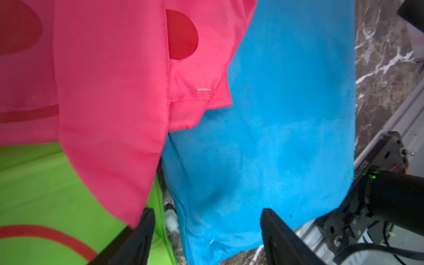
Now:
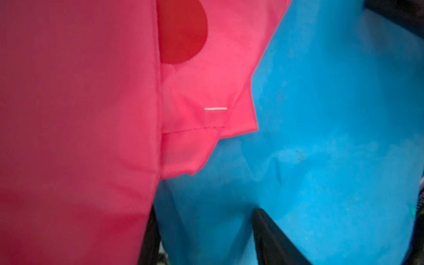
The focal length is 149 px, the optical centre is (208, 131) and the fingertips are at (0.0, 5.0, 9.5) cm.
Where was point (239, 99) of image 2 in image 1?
[219, 84]
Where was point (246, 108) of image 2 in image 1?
[224, 90]
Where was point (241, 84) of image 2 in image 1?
[220, 75]
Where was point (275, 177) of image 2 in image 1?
[245, 137]
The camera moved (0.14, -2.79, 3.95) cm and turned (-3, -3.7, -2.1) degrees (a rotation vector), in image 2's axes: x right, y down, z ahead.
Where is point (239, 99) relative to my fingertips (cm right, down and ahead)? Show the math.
In image 1: (219, 84)
Lens distortion: small, but non-square pixels can throw off triangulation
Estimated depth ≈ 7.6 cm
Right of the camera = (x - centre x) * depth / focal length = (239 - 208) * 7.6 / 149 = 1.6 cm
Down from the camera = (y - centre y) * depth / focal length = (99 - 131) * 7.6 / 149 = -1.6 cm
Offset = (right, down, depth) - fingertips = (1.6, -1.6, 7.6) - (0.0, 5.0, 9.5) = (1.6, -6.6, -1.9) cm
Would the fingertips close on that exact spot? no
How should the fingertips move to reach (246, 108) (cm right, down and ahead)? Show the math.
In image 1: (224, 90)
Lens distortion: small
Without the rotation = (224, 90) rotated by (3, 3.7, 2.1) degrees = (236, 82)
Shift in y = 82 - 108 = -26 px
Pixels from centre = 82 - 131 = -49 px
Depth = (focal length * move down - pixels from centre * move ahead) / shift = (149 * (-2.79) - (-49) * 3.95) / (-26) = (-415.71 - (-193.55)) / (-26) = -222.16 / (-26) = 8.5 cm
Right of the camera = (x - centre x) * depth / focal length = (246 - 208) * 8.5 / 149 = 2.2 cm
Down from the camera = (y - centre y) * depth / focal length = (108 - 131) * 8.5 / 149 = -1.3 cm
Offset = (right, down, depth) - fingertips = (2.2, -1.3, 8.5) - (0.0, 5.0, 9.5) = (2.2, -6.3, -1.0) cm
Would the fingertips close on that exact spot? no
